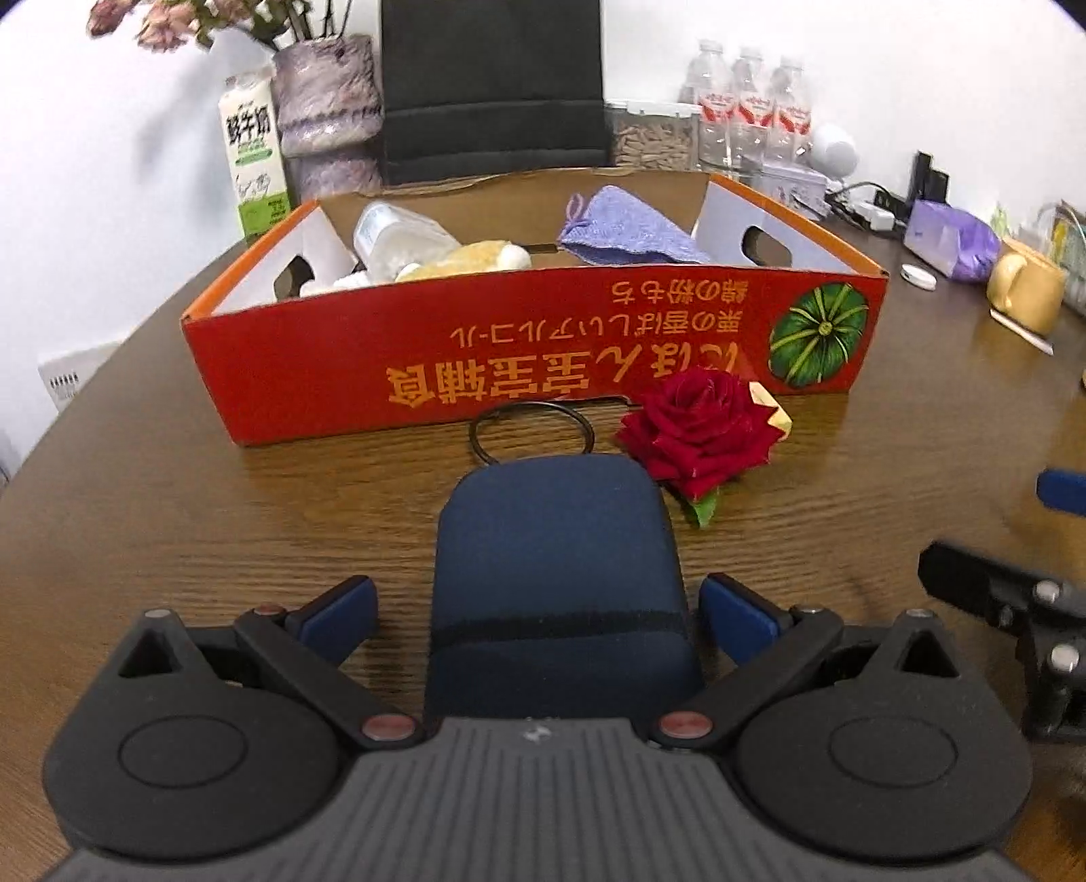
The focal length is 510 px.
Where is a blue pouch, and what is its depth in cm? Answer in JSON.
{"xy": [554, 570], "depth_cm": 13.8}
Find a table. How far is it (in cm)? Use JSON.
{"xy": [204, 515], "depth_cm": 19.4}
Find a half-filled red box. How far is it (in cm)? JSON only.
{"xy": [516, 366], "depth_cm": 21.3}
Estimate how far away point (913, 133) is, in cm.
55.2
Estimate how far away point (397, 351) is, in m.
0.200
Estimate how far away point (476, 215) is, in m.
0.381
